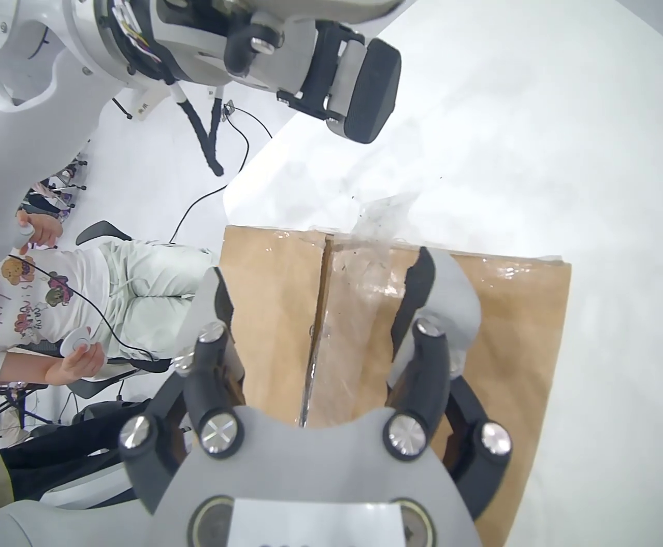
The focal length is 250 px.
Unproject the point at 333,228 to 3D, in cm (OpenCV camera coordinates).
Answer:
(1.9, -5.0, 35.5)

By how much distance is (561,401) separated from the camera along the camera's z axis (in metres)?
0.197

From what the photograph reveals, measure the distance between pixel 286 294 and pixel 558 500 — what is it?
308mm

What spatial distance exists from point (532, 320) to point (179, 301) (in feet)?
2.795

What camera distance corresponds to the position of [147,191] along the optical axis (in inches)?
76.37

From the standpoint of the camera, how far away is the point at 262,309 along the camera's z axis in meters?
0.192

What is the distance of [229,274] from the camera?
219 mm

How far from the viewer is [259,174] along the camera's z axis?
45.7 cm

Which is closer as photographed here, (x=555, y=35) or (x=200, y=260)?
(x=555, y=35)

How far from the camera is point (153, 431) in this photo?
2.54 inches

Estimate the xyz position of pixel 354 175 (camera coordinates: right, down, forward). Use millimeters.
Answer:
(49, -124, 349)

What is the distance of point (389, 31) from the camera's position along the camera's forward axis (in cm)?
33.5

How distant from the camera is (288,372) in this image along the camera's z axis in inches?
6.74

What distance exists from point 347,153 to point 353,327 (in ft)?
0.950

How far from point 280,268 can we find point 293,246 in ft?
0.065

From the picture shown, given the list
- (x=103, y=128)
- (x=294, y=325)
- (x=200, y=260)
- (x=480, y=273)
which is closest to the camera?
(x=480, y=273)

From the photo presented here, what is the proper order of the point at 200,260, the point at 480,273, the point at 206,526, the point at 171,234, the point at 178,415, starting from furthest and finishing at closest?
1. the point at 171,234
2. the point at 200,260
3. the point at 480,273
4. the point at 178,415
5. the point at 206,526

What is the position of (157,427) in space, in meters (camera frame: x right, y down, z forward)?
(-0.045, 0.046, 0.066)

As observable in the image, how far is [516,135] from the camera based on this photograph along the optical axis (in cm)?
24.6

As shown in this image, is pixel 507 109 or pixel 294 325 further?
pixel 507 109

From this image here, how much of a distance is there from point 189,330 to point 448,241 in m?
0.273

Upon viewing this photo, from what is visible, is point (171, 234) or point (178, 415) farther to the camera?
point (171, 234)

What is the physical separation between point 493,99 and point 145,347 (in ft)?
3.127
